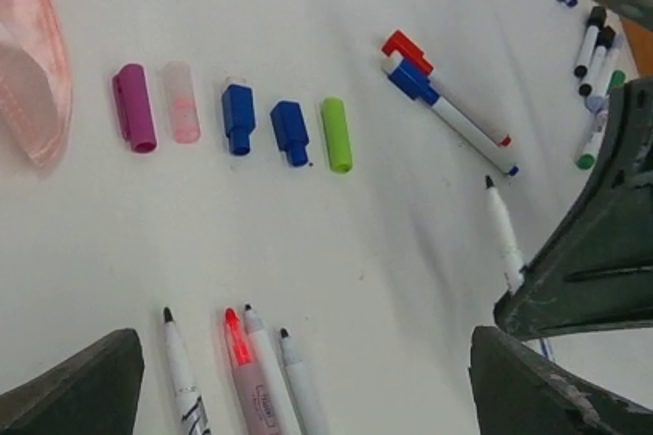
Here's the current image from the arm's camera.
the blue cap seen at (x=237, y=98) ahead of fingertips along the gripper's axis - 17.7 cm.
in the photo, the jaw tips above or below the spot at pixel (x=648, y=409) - Above.
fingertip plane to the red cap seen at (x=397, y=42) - 27.4 cm.
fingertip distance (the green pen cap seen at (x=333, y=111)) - 21.6 cm.
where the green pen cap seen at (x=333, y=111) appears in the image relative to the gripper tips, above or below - Above.
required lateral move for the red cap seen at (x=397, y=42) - Right.
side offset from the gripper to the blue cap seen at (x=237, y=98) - Left 3.4 cm.
